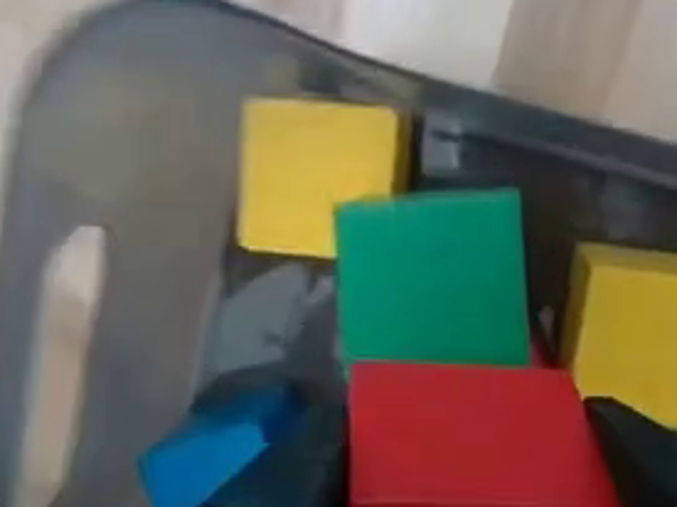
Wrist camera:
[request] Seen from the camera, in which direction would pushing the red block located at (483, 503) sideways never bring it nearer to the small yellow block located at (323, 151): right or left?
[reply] right
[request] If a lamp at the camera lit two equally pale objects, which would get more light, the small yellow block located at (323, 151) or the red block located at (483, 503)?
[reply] the red block
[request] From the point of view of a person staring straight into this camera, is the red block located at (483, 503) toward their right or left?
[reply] left
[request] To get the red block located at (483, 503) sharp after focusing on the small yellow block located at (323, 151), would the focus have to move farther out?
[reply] no
